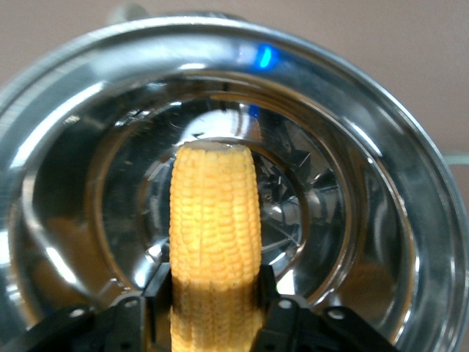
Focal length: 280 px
Current distance from fingertips to the corn?
4.4 cm.
